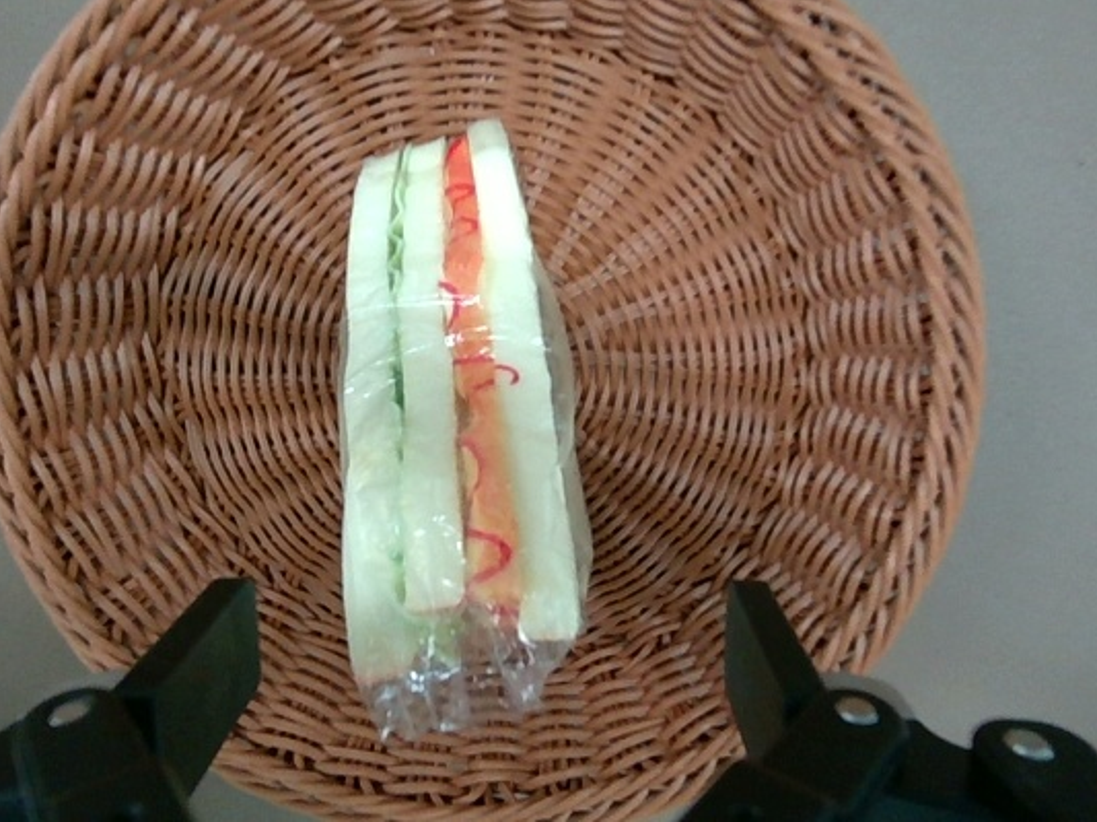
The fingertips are 125 mm off the table.
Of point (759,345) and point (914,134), point (914,134) is higher.
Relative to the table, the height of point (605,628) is 15 mm.
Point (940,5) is 0 mm above the table.
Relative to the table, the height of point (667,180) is 16 mm.
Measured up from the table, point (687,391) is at 18 mm.
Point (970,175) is 0 mm above the table.
